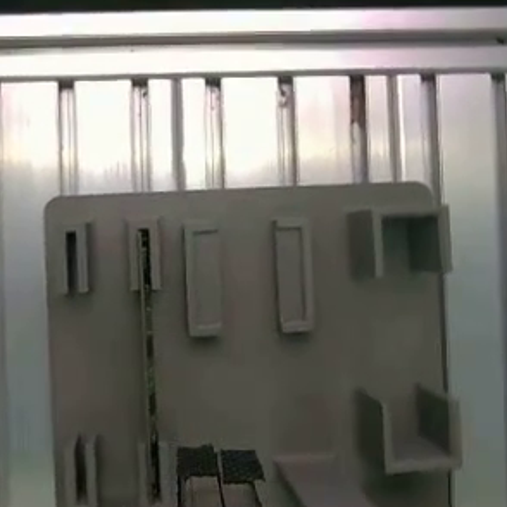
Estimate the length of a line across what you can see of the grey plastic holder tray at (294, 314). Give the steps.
Physical span: about 20.6 cm
Edge pixels: (53, 374), (442, 358)
Apparent span = sqrt((442 - 53)^2 + (374 - 358)^2) = 389 px
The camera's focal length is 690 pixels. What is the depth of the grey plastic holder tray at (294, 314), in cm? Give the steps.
Depth = focal length * physical span / apparent span = 690 * 20.6 / 389 = 36.5 cm
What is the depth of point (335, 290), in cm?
36.1
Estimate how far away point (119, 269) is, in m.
0.36
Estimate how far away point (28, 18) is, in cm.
36.8
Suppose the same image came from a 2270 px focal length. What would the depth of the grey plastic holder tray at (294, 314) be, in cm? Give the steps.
Depth = focal length * physical span / apparent span = 2270 * 20.6 / 389 = 120.2 cm
